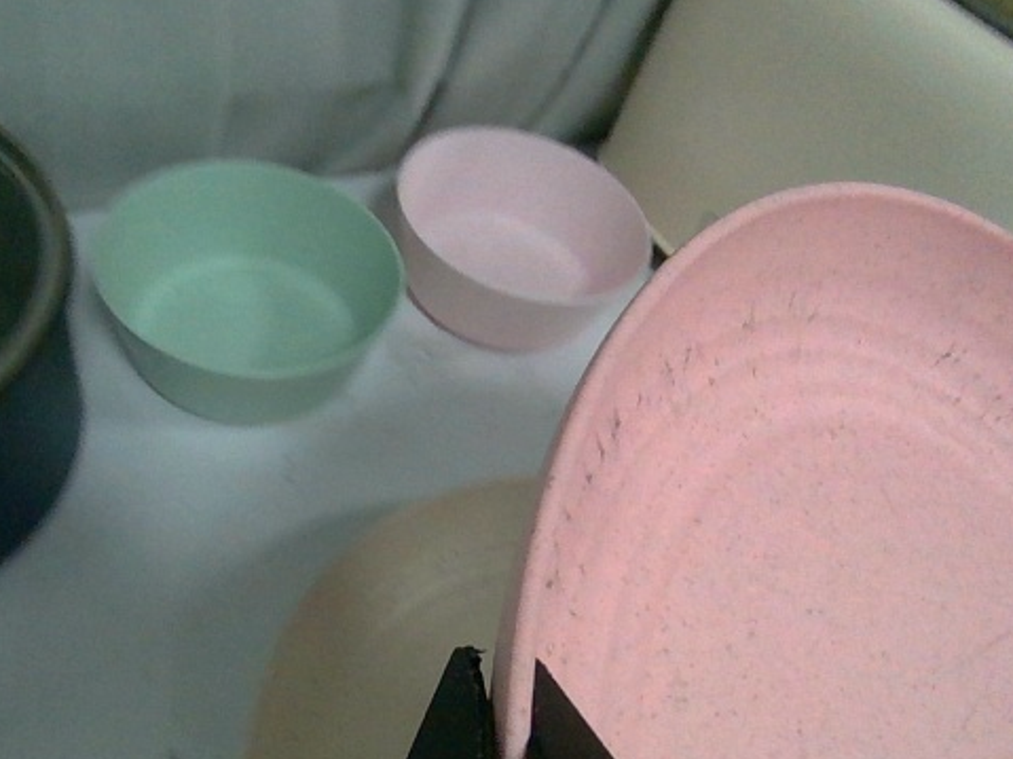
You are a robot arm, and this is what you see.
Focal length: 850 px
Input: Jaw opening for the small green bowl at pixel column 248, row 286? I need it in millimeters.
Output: 117 millimeters
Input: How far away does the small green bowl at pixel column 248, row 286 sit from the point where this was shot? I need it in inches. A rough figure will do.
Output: 15 inches
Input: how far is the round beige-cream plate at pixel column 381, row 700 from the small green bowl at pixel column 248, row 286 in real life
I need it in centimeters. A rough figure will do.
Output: 20 centimeters
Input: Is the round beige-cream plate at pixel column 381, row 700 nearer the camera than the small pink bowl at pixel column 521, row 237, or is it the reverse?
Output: the round beige-cream plate
